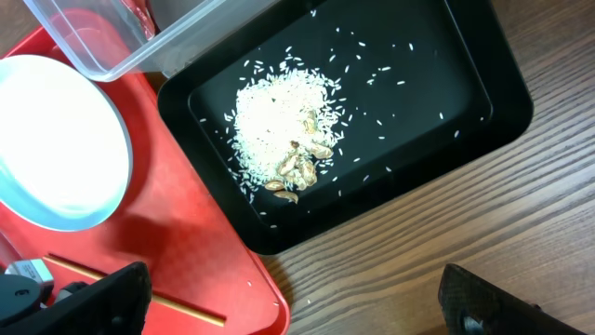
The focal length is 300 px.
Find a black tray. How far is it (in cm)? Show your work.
Location: (459, 73)
Edge pixels: (194, 167), (497, 22)
Span in the image = sqrt((497 - 194)^2 + (167 - 22)^2) = 336 px
True span ≈ 27.4 cm
Distance from the camera = focal length * true span / span in the image = 300 * 27.4 / 336 = 24.5 cm
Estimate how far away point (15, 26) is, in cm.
30.5
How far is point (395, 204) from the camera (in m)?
0.303
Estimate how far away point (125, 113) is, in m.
0.312
